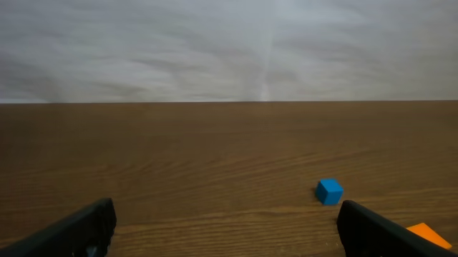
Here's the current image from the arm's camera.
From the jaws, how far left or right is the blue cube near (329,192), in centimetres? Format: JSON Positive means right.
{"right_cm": 14.1}
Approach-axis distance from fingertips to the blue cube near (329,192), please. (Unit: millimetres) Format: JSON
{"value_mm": 197}
